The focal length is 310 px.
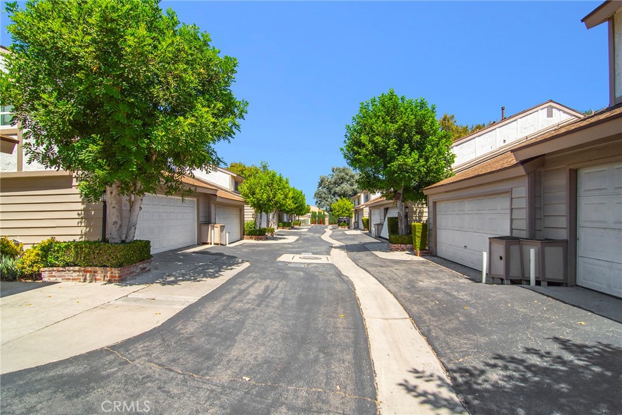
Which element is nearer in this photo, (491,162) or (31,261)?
(31,261)

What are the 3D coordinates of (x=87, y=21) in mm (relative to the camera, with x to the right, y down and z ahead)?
(-4769, -3971, 6641)

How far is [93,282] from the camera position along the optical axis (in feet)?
25.5

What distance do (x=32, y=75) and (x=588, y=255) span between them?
489 inches

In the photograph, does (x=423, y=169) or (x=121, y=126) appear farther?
(x=423, y=169)

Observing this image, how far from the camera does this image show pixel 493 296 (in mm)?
6141

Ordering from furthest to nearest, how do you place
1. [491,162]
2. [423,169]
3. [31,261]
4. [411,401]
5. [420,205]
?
[420,205]
[423,169]
[491,162]
[31,261]
[411,401]

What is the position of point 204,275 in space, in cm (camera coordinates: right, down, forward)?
(-305, 195, 890)

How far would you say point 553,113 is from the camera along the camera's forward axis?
698 inches

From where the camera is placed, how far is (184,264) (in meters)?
10.7

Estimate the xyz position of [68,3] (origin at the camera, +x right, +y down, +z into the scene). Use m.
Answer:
(-5.32, -4.47, 6.83)

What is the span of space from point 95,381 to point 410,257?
12103 mm

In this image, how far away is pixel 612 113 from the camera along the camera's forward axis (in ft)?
19.2

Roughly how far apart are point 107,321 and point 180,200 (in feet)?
35.4

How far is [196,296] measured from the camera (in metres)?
6.66

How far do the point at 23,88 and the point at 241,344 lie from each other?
7.65 metres

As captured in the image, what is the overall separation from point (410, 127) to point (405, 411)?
13.6 meters

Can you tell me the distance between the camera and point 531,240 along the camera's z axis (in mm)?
6961

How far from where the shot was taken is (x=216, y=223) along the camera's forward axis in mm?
19500

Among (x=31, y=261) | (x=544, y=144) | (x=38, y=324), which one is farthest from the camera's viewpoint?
(x=31, y=261)

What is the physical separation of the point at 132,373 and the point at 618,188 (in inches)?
318

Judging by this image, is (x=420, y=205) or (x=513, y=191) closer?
(x=513, y=191)

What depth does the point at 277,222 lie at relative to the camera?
4441 cm
